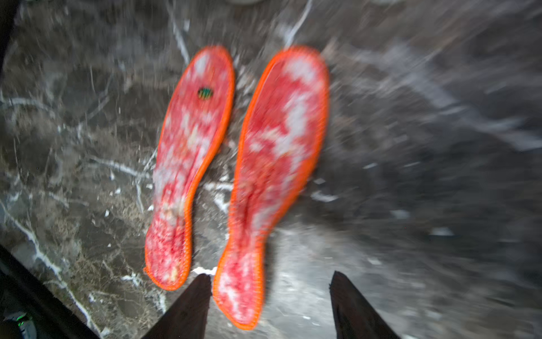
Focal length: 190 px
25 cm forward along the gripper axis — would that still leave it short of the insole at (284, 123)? no
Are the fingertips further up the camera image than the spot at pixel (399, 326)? Yes.
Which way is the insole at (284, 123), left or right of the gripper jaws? Right, no doubt.
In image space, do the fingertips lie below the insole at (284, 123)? Yes.
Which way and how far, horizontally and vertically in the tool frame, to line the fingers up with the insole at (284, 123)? Go 1.4 cm right and 5.0 cm up.
